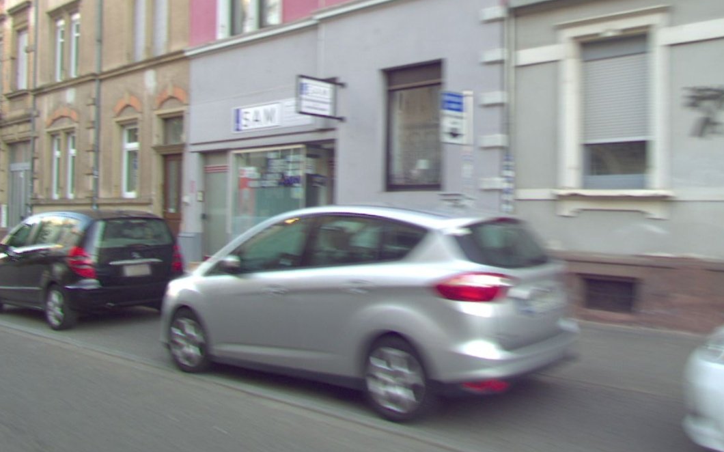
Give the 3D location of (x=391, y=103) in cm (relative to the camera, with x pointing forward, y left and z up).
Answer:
(1178, -54, 208)

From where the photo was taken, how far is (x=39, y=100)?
22.2 metres

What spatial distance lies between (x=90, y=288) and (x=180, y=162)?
8215 mm

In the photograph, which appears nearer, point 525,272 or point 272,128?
point 525,272

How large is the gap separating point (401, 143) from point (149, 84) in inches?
325

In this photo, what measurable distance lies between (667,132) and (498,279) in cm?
462

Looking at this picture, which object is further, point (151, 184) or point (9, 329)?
point (151, 184)

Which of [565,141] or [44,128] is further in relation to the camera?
[44,128]

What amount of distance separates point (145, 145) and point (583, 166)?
39.5ft

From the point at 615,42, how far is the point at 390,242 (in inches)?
214

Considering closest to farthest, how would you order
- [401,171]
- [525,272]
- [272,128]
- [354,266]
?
1. [525,272]
2. [354,266]
3. [401,171]
4. [272,128]

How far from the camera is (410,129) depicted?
478 inches

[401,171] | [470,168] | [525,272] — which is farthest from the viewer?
[401,171]

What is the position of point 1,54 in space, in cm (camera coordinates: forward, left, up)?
(2582, 1279, 601)

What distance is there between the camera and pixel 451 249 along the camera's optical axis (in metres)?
4.90

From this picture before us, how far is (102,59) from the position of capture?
19540mm

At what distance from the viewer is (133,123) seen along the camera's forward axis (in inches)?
719

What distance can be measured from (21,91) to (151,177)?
29.0 ft

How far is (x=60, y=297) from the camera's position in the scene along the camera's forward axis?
950 cm

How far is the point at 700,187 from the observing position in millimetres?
7873

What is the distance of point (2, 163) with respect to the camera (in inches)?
985

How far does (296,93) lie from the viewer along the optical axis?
13379 mm

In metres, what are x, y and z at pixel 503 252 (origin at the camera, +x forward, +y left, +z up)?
(5.13, -1.09, -0.19)
